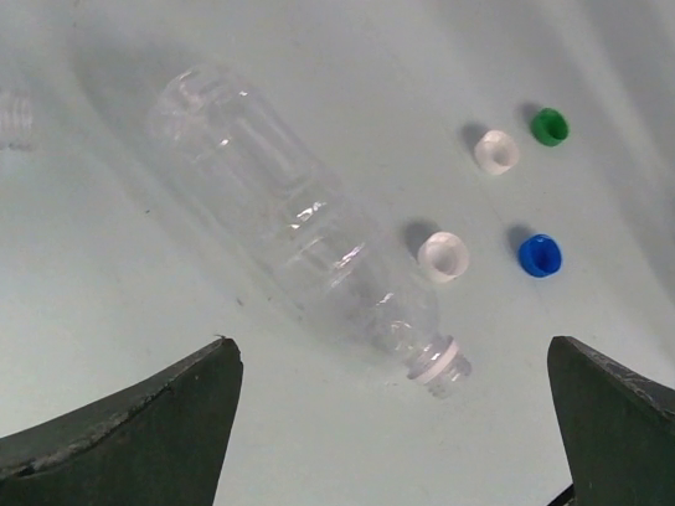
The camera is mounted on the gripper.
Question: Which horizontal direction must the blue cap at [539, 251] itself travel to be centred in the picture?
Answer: left

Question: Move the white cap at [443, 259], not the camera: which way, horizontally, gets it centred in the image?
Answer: left

